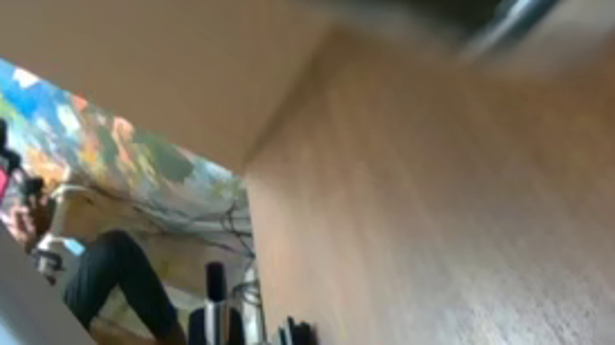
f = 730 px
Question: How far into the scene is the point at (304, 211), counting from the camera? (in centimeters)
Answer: 69.4 centimeters

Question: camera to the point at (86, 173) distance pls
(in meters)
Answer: 2.548 meters

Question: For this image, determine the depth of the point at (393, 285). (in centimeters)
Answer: 51.3 centimeters

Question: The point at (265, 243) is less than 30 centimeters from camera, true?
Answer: Nope

